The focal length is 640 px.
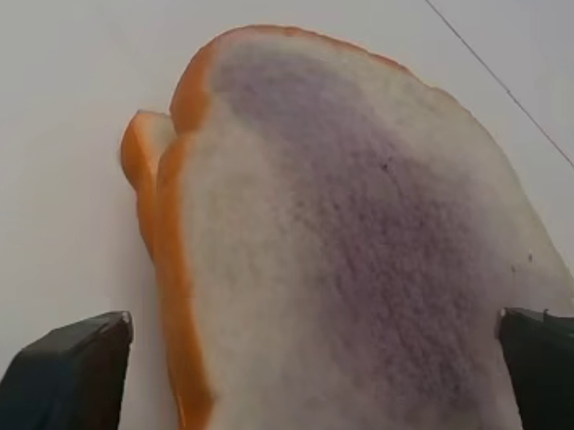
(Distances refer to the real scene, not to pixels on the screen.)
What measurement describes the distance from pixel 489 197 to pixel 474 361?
0.06 meters

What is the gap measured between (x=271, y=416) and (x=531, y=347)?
0.04 m

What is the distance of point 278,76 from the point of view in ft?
0.50

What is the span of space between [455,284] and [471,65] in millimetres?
208

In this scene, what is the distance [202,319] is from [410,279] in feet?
0.16

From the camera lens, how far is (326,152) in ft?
0.47

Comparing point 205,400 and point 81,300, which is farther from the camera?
point 81,300

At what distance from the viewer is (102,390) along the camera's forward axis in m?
0.08

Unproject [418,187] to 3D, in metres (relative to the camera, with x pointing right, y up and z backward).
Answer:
(0.031, 0.006, -0.154)

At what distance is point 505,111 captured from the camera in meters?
0.31

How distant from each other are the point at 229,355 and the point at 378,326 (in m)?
0.03

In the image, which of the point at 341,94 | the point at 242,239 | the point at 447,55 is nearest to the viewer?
the point at 242,239

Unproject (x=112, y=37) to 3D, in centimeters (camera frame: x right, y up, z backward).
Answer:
(-4.8, 4.9, -17.9)

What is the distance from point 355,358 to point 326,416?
1.4 cm

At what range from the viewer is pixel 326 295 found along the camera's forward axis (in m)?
0.12

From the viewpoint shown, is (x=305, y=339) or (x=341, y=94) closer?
(x=305, y=339)

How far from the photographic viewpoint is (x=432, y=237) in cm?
14.5

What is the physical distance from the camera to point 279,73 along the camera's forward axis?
0.15m

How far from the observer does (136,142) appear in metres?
0.14

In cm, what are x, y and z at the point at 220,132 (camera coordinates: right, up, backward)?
(-1.4, 1.7, -13.4)

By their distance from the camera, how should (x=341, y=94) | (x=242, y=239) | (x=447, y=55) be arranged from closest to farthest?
(x=242, y=239), (x=341, y=94), (x=447, y=55)

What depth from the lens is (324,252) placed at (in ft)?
0.41
